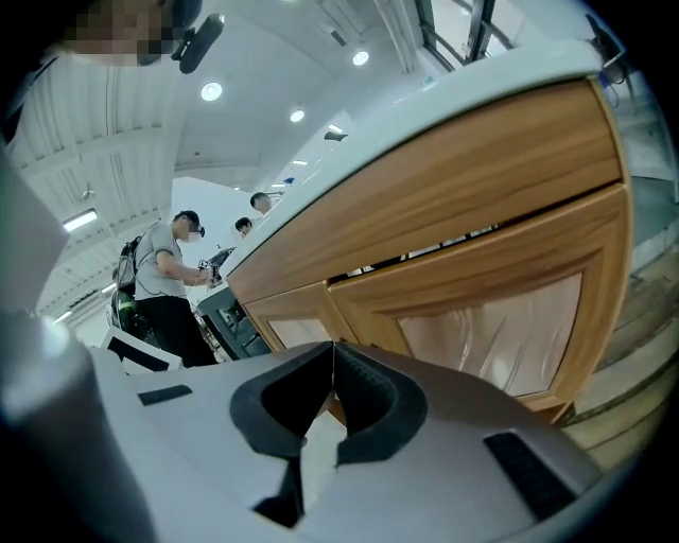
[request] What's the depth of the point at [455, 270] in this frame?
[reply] 9.3 centimeters
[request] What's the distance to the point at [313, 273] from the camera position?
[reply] 16.5 centimeters
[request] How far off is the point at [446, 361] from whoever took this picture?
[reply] 13.1 centimeters
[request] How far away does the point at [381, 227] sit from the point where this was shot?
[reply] 11.0 centimeters
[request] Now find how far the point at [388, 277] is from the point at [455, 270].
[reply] 4.9 centimeters
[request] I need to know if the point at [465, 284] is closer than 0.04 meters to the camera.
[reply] no
